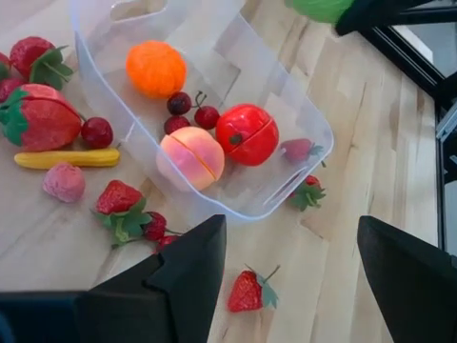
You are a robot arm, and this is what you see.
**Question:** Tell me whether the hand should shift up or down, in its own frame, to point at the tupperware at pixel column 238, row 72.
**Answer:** up

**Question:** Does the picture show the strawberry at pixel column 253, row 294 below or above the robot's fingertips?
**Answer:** Below.

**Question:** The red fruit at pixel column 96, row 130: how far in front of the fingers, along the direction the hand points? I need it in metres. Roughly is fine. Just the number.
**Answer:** 0.14

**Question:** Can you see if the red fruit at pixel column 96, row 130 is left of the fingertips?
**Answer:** Yes.

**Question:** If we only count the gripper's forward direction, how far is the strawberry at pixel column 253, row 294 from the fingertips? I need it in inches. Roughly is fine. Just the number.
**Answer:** 4

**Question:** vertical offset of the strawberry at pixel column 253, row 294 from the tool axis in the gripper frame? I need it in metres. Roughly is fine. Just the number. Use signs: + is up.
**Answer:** -0.12

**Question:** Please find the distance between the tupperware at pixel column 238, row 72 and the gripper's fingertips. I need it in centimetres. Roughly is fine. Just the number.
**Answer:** 30

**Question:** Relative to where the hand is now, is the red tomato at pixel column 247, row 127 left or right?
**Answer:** left

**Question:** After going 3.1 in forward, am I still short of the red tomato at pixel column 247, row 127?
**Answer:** Yes.

